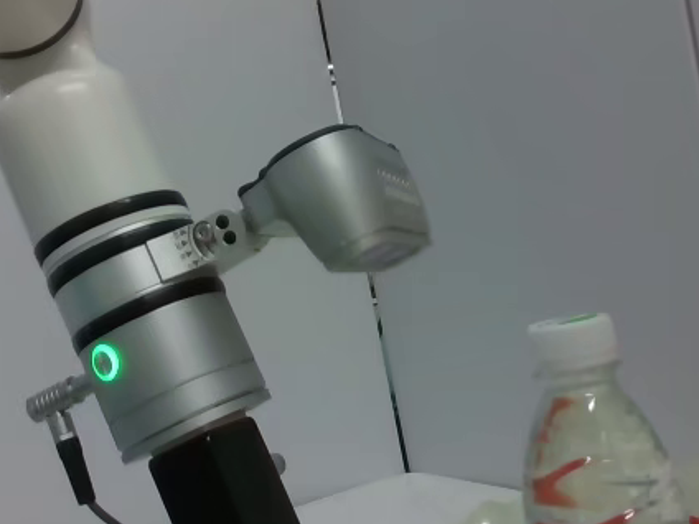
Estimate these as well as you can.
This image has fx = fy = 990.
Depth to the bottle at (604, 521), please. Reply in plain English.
Around 35.9cm.

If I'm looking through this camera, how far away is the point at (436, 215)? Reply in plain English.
The point at (436, 215) sits about 85.2cm away.

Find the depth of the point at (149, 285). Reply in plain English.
Its depth is about 37.1cm.

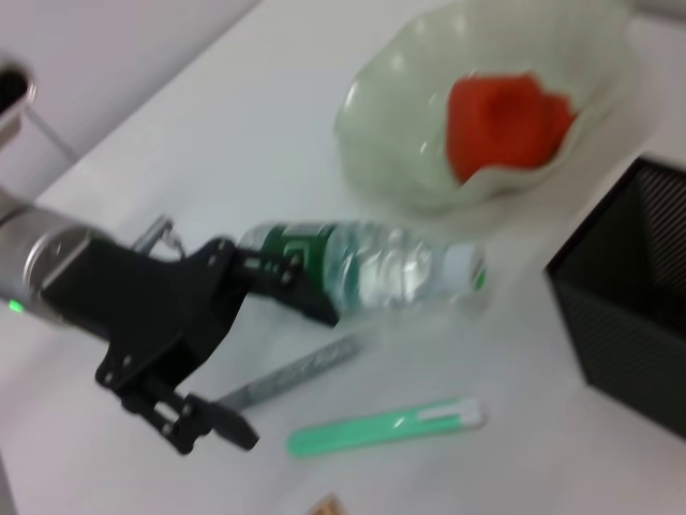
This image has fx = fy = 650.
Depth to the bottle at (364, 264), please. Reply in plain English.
Around 41.2cm.

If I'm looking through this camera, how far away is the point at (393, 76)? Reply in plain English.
The point at (393, 76) sits about 52.8cm away.

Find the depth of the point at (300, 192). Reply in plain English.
Its depth is about 56.4cm.

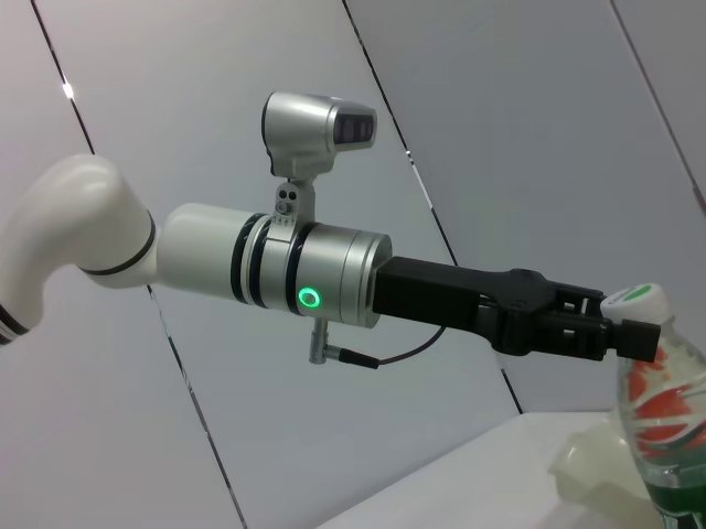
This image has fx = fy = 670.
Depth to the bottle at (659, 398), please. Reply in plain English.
Around 35.3cm.

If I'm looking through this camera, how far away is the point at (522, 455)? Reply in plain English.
The point at (522, 455) sits about 75.7cm away.

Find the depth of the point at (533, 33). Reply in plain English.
Its depth is about 69.4cm.

